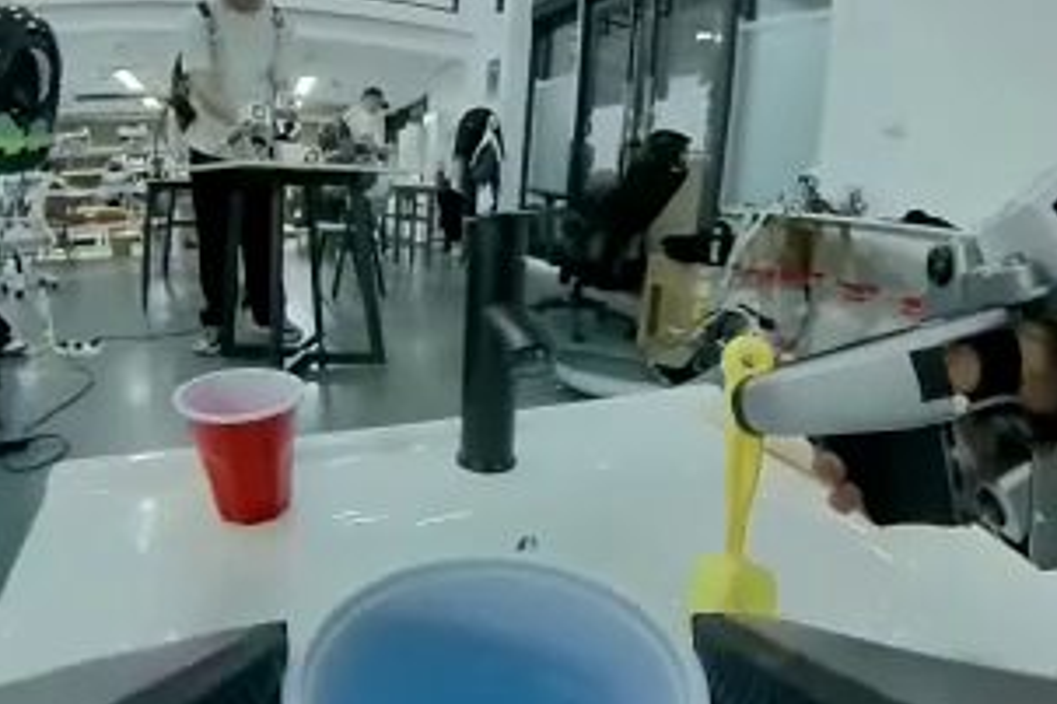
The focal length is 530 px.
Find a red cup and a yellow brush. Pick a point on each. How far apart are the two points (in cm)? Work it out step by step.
Red cup: at (239, 471), depth ≈ 28.3 cm
Yellow brush: at (729, 586), depth ≈ 19.1 cm
Offset across the image ≈ 24.0 cm
Depth offset = 28.3 − 19.1 = 9.2 cm
Straight-line distance = √(offset across the image² + depth offset²) = √(24.0² + 9.2²) = 25.7 cm
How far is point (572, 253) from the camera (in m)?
2.706
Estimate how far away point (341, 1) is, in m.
4.995
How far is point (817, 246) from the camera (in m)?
2.215
